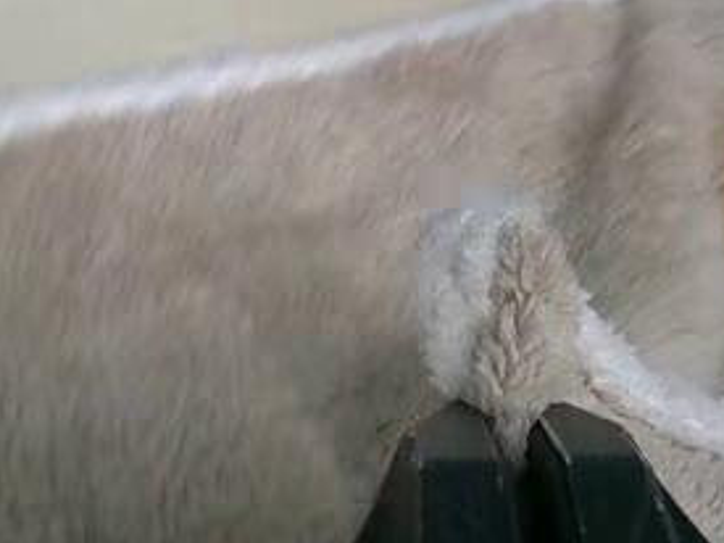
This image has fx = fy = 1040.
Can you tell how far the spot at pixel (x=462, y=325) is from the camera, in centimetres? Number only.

9.3

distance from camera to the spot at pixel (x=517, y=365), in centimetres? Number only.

9.1

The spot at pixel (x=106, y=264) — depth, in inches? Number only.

6.2

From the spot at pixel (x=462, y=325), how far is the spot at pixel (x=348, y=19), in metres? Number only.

0.135

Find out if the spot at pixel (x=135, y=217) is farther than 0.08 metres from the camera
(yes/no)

Yes.

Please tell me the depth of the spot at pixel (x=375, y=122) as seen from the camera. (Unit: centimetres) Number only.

19.2

